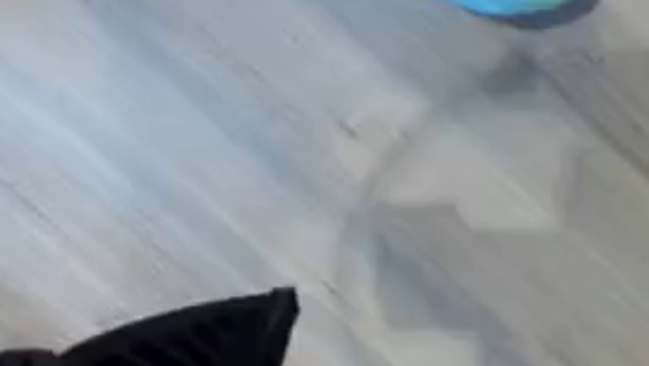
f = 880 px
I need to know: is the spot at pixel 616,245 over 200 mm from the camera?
Yes
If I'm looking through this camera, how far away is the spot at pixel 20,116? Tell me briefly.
Somewhere near 437 mm.
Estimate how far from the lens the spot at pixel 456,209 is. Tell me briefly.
I'd estimate 398 mm.
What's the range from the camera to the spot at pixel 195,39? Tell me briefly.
I'd say 413 mm.
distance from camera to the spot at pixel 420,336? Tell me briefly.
411 mm from the camera.
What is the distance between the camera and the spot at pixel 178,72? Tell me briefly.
About 417 mm.
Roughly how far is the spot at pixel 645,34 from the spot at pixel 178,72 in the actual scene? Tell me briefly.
Just about 209 mm.
